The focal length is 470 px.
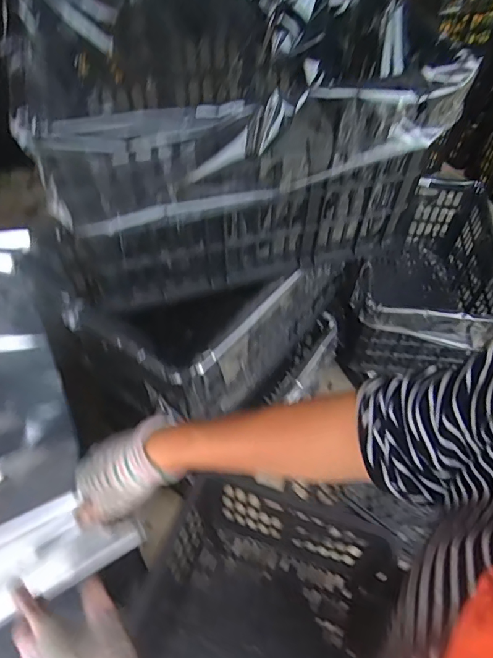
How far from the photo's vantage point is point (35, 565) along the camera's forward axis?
0.542 m

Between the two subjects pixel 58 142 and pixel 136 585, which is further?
pixel 136 585

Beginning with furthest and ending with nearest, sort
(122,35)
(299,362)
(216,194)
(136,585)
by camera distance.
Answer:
(299,362), (136,585), (122,35), (216,194)

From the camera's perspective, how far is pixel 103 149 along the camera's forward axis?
465 millimetres

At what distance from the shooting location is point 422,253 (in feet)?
4.855

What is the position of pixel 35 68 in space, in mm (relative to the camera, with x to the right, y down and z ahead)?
(-230, -286, 523)

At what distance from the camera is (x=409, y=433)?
1.183 ft

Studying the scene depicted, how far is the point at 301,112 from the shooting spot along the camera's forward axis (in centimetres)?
48.0

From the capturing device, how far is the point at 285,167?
53.2 centimetres

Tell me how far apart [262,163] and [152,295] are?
0.266m

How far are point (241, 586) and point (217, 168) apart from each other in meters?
0.808

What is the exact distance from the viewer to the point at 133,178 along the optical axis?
0.525 m

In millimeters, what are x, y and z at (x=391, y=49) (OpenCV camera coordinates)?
(202, -387, 627)

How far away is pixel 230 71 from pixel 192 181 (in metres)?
0.356

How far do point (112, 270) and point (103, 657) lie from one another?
42.0cm

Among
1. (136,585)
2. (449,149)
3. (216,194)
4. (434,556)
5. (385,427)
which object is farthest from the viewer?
(449,149)

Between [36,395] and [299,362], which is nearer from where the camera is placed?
[36,395]

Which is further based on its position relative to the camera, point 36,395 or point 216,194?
point 36,395

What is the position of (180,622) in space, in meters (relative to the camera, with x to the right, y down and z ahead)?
(-0.121, 0.543, 0.891)

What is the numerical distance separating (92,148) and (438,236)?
1248 millimetres

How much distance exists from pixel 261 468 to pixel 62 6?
25.99 inches

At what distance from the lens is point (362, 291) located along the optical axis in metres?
1.121

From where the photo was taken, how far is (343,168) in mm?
528
